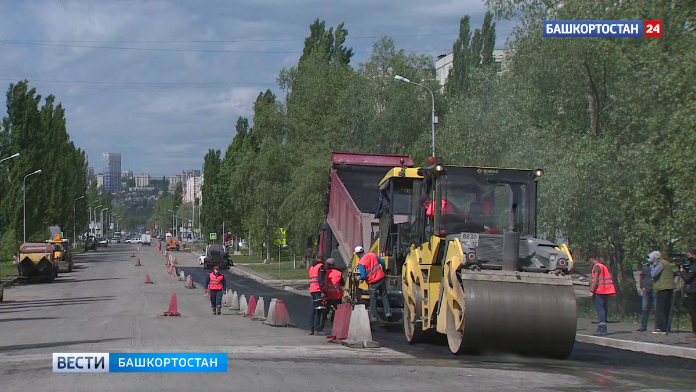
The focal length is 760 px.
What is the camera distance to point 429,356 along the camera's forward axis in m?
12.9

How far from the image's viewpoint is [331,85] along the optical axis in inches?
1742

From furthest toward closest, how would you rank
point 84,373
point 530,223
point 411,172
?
point 411,172
point 530,223
point 84,373

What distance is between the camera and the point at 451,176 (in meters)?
13.3

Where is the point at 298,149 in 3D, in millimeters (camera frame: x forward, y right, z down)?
(43781, -2837, -2686)

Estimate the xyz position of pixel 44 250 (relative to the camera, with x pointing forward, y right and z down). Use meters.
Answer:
(44.56, -17.86, 3.21)

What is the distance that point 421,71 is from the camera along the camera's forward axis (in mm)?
41719

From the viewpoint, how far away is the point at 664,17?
19.0m

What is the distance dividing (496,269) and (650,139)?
32.1 ft

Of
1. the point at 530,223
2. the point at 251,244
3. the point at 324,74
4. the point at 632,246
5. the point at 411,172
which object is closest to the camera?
the point at 530,223

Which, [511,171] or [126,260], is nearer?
[511,171]

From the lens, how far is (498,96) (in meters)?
24.4

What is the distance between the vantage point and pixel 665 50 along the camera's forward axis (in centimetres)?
1886

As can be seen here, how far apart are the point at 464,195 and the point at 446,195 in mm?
318

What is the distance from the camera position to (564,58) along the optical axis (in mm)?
22031

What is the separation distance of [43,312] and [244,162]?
75.7 ft

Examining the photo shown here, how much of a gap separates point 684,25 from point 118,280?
115ft

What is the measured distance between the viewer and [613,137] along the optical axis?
2167 cm

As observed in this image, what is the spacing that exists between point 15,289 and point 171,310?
21016 millimetres

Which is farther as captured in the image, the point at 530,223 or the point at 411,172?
the point at 411,172

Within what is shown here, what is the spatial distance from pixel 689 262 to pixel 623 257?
680 cm

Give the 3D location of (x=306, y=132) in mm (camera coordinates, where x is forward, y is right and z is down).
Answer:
(44094, -2418, -3720)

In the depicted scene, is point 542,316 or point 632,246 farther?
point 632,246
